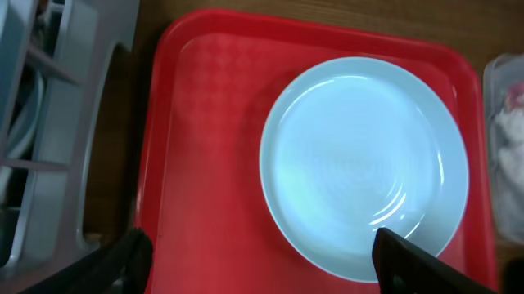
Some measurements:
Along the hand's own axes, what displacement gets it to the red serving tray located at (233, 55)?
Answer:
2.5 cm left, 4.2 cm up and 17.6 cm forward
From the wrist camera view, is the plate located at (364, 162) on the gripper's left side? (Y/N)
Answer:
N
Camera distance of the plate located at (364, 162)?
Answer:
Roughly 24.1 cm
